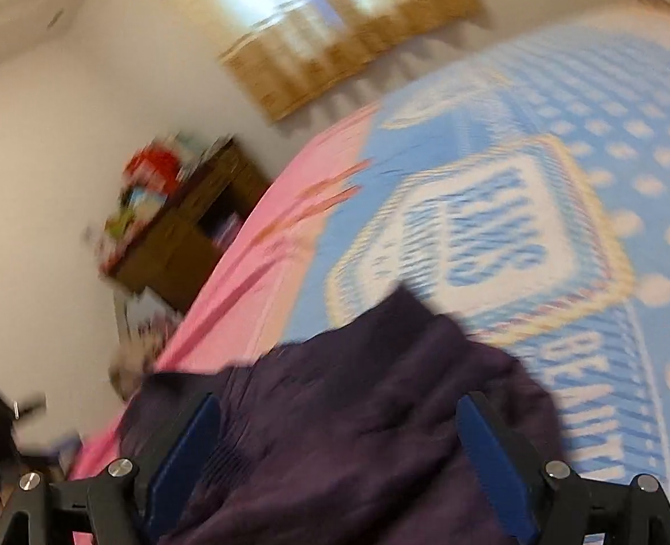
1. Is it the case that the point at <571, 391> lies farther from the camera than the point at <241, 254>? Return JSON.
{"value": false}
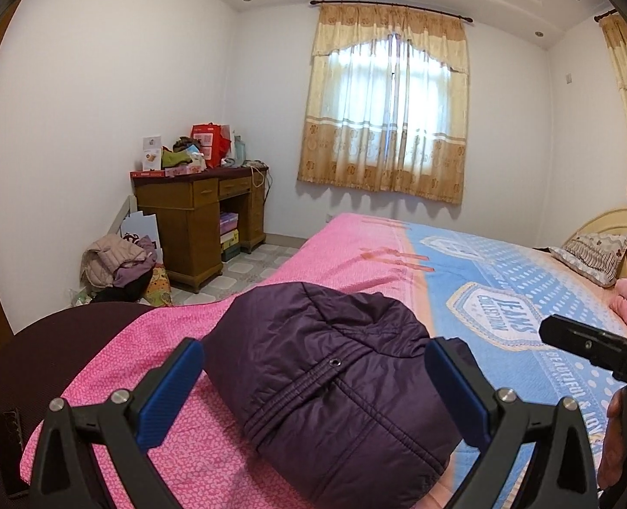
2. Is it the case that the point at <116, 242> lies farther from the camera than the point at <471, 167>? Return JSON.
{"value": false}
